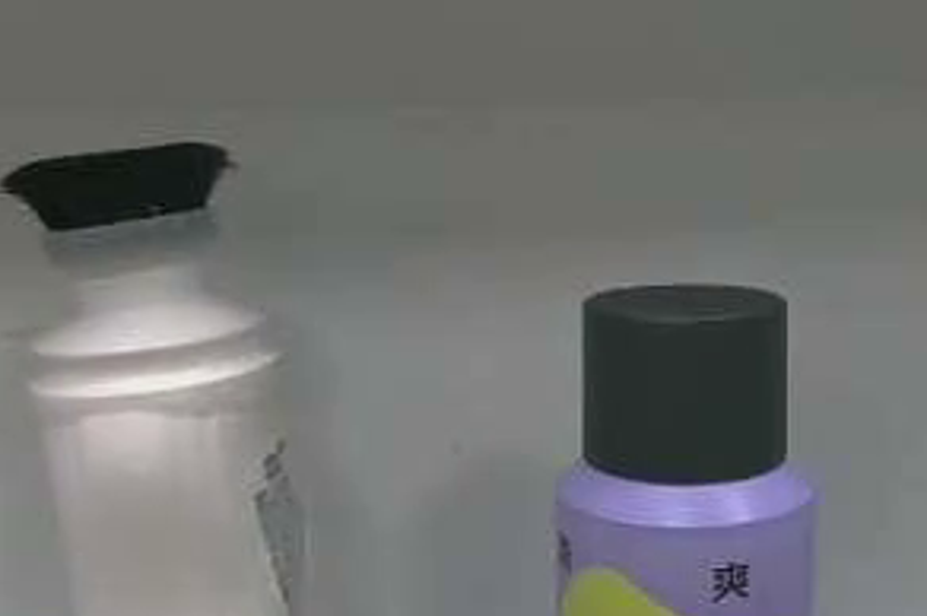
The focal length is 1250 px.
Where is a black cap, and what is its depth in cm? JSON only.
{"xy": [684, 363], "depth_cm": 19.2}
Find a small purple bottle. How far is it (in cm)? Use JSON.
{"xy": [684, 500], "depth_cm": 19.4}
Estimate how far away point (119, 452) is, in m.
0.191
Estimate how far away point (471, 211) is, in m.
0.260
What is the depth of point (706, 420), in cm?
19.3
